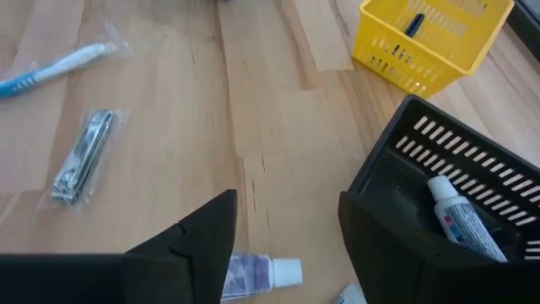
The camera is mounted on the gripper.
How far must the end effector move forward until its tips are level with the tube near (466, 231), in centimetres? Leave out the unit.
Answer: 6.8
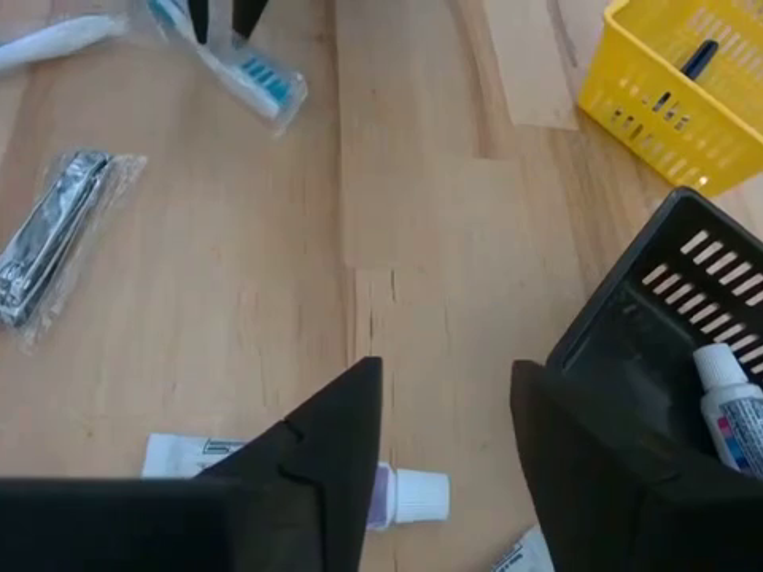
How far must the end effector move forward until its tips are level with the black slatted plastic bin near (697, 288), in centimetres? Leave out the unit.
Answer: 11.7
